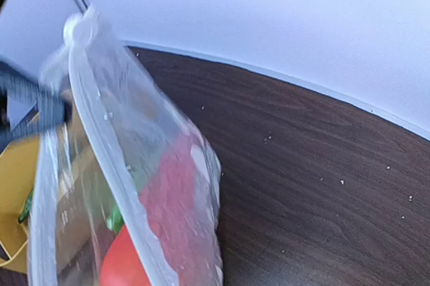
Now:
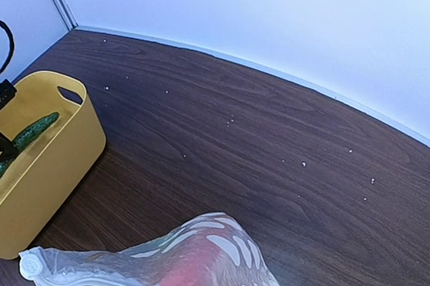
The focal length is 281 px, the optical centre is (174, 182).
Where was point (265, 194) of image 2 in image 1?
[303, 213]
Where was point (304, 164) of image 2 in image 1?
[342, 182]
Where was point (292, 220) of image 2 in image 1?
[330, 240]
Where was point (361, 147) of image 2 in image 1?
[399, 163]
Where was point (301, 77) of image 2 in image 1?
[337, 90]
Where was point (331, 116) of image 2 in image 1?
[368, 131]
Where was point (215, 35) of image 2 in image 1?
[249, 48]
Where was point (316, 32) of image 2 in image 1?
[351, 44]
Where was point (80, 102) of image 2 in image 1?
hidden
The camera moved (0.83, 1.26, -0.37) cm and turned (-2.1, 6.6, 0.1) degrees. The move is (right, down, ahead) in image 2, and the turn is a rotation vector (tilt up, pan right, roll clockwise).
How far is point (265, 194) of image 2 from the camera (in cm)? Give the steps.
Same point in image 1: (303, 213)
Lens distortion: too large to triangulate
Estimated depth ≈ 37.3 cm
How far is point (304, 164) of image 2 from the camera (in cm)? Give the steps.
Same point in image 1: (342, 182)
Lens distortion: too large to triangulate
Estimated depth ≈ 38.1 cm
